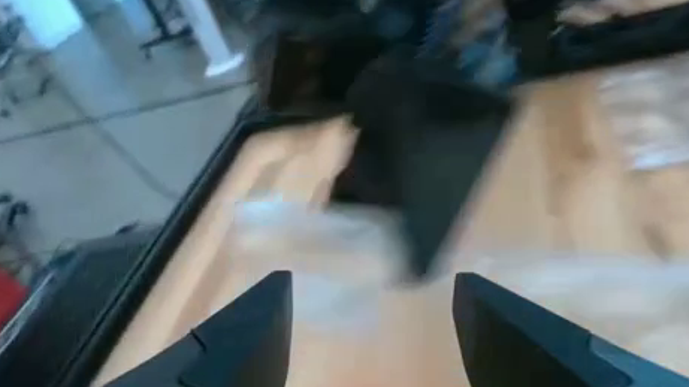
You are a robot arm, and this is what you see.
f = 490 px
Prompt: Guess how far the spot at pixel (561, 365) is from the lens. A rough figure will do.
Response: 0.07 meters

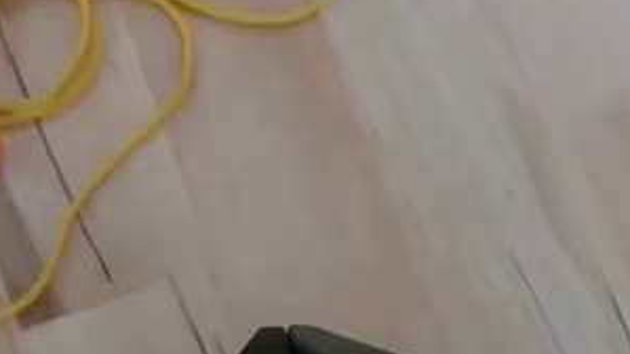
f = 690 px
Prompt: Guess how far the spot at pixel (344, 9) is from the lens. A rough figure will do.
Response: 0.17 meters

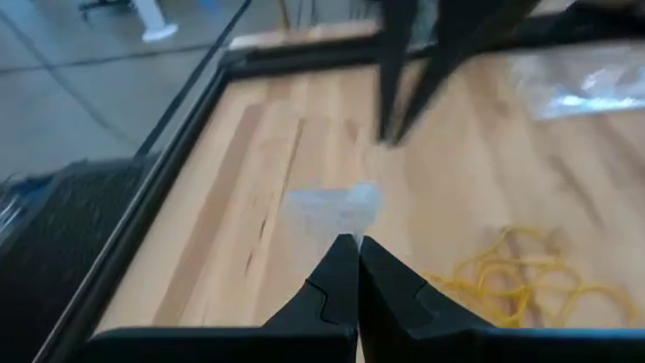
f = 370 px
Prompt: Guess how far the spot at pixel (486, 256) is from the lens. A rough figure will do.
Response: 0.30 meters

